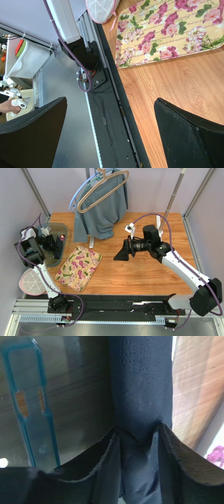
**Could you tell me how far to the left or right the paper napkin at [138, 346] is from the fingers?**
Estimate: 0.1 cm to the left.

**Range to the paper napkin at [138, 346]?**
I'd say 10.7 cm.

